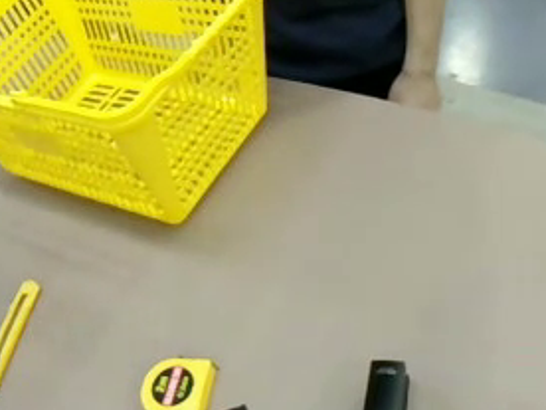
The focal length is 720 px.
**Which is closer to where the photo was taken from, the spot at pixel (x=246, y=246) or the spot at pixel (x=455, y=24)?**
The nearer one is the spot at pixel (x=246, y=246).

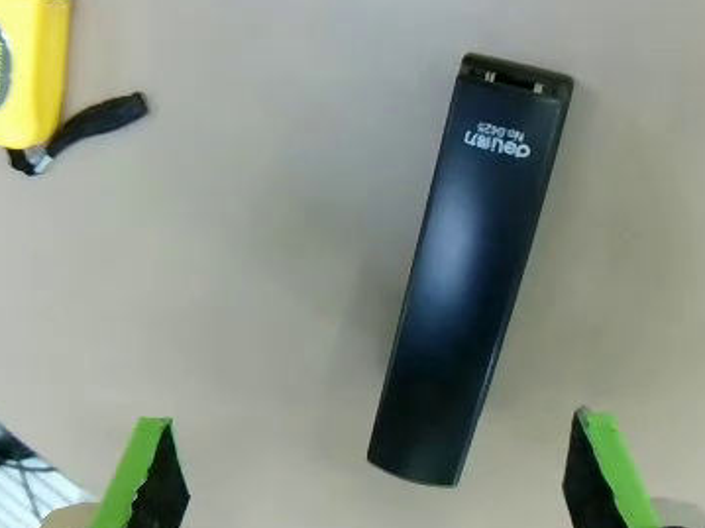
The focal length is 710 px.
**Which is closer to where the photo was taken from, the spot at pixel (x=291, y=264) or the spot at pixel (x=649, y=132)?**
The nearer one is the spot at pixel (x=649, y=132).

